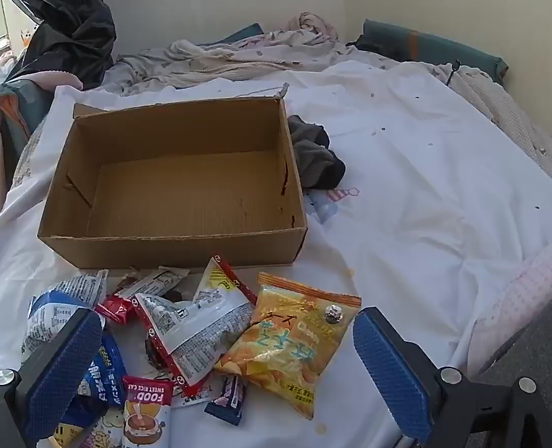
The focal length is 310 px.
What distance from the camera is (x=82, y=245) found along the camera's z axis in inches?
10.92

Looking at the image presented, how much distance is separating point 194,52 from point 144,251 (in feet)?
3.848

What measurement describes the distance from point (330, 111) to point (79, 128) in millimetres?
528

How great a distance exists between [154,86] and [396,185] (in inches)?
34.22

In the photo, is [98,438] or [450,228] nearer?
[98,438]

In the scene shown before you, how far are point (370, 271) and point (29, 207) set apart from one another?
546 millimetres

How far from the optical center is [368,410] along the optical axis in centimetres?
22.2

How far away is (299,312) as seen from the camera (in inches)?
9.17

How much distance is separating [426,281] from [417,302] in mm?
33

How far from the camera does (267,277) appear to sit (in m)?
0.276

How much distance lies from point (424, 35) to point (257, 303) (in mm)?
1364

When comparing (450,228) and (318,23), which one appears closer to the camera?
(450,228)

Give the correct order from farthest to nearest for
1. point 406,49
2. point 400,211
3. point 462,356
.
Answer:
1. point 406,49
2. point 400,211
3. point 462,356

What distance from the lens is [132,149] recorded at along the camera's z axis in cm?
41.1

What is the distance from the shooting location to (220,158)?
441 millimetres

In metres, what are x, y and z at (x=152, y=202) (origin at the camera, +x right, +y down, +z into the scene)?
(-0.166, -0.030, 0.400)

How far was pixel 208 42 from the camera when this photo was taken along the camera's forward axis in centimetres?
160.4

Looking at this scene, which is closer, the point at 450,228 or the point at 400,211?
the point at 450,228

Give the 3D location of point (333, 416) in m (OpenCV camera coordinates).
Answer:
(0.053, 0.156, 0.219)

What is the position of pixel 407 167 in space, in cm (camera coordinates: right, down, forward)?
(21.6, -9.1, 47.6)

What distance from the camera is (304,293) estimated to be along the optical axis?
0.842ft

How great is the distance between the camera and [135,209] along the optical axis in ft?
1.289

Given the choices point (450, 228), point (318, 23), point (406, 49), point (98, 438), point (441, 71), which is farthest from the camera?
point (318, 23)
